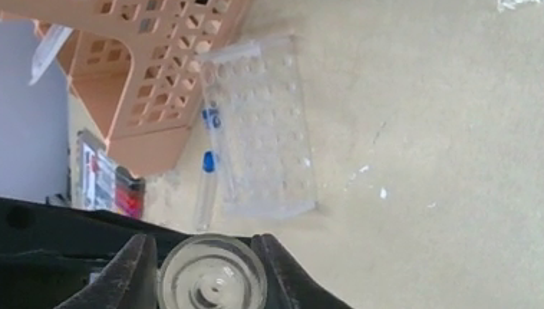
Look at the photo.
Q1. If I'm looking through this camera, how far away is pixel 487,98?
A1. Around 0.365 metres.

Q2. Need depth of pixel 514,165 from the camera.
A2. Pixel 514,165 sits about 0.361 metres away.

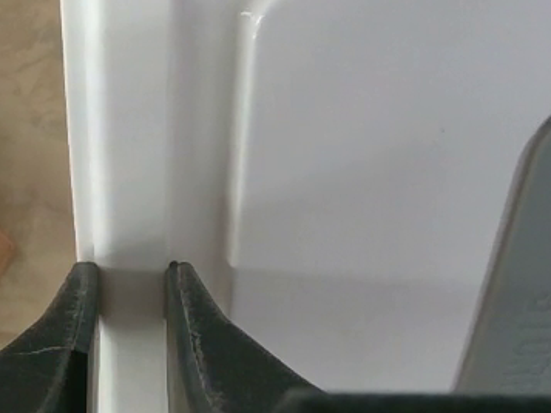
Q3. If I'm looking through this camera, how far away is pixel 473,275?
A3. Around 0.178 metres.

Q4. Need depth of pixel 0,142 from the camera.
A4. Pixel 0,142 sits about 0.570 metres away.

